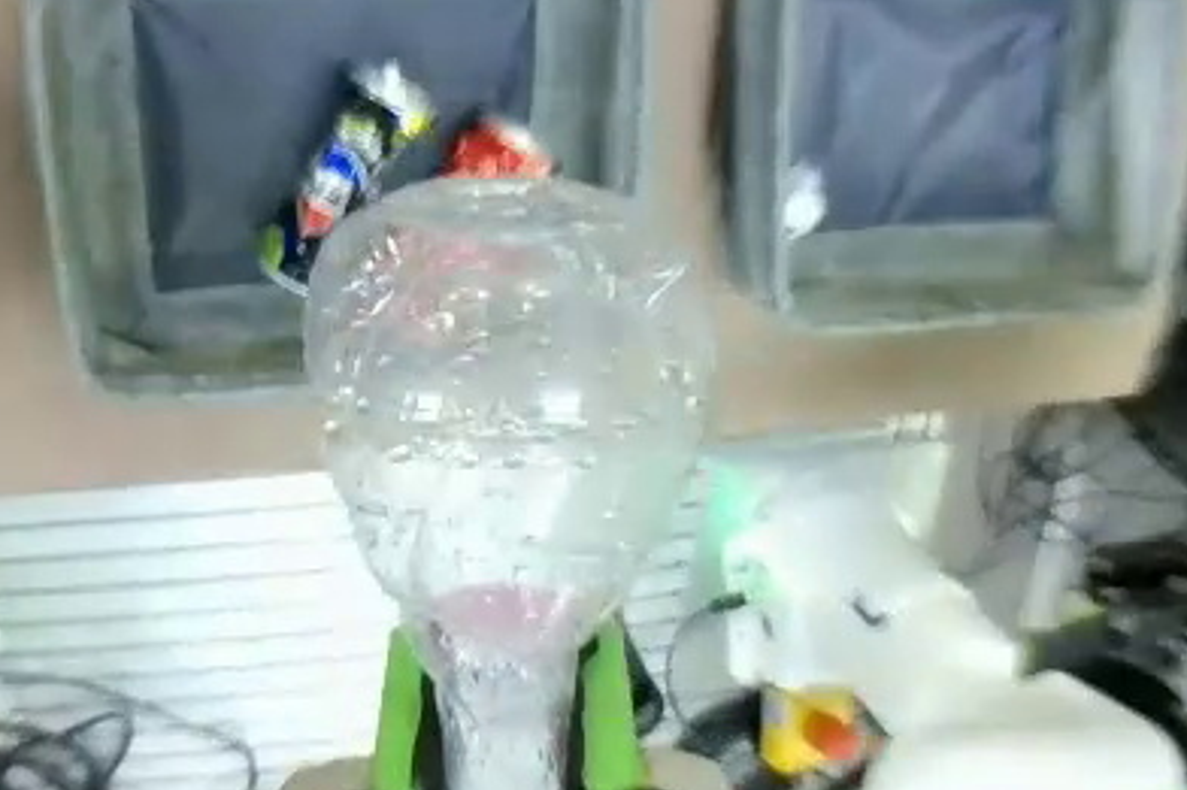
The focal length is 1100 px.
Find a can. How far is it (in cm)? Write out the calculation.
Pixel: (386, 110)
Edge pixels: (263, 265), (406, 77)
Size in the image = sqrt((406 - 263)**2 + (265 - 77)**2) = 236 px
True size ~ 11.8 cm
Distance = focal length * true size / size in the image = 1100 * 11.8 / 236 = 55.0 cm
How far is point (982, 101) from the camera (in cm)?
61.5
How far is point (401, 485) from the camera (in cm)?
11.8
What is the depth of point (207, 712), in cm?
89.5
